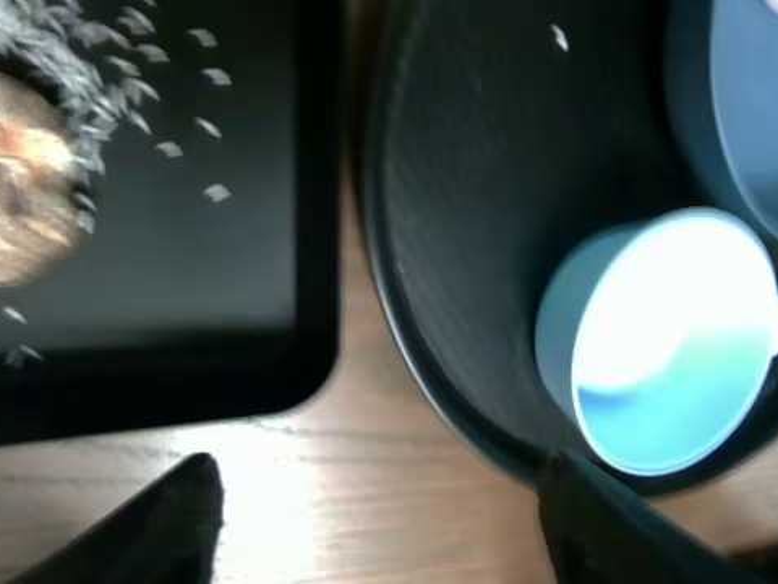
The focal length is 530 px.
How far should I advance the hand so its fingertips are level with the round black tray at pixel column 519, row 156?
0.175 m
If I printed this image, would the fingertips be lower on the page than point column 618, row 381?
yes
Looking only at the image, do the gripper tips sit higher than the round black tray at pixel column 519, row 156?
no
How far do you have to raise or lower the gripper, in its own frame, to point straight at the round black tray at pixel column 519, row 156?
up 0.022 m
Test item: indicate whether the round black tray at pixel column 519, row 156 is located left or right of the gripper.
right
